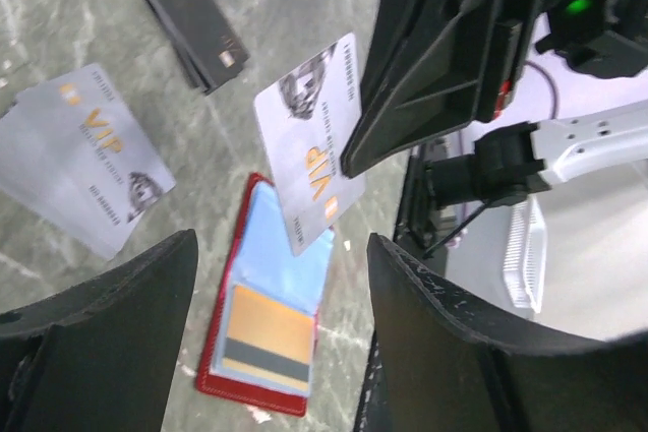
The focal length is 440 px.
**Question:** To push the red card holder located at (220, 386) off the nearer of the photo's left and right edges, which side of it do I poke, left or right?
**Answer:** right

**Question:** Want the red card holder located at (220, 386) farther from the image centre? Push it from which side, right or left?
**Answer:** right

